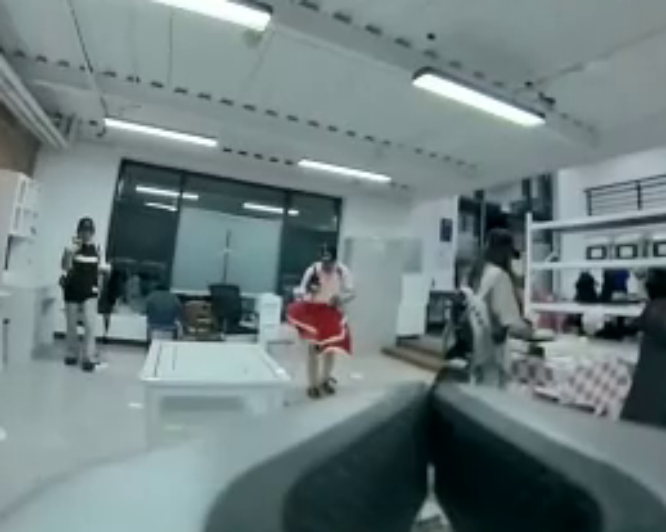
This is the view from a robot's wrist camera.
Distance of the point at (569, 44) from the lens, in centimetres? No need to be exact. The depth is 206 centimetres.
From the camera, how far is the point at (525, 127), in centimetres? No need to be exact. The point at (525, 127) sits about 346 centimetres away.
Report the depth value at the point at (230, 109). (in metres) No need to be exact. Approximately 3.90 metres.
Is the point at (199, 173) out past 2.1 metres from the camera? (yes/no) Yes
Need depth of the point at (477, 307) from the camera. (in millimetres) About 2025 millimetres.
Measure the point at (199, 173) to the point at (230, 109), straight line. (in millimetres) Close to 1443 millimetres.
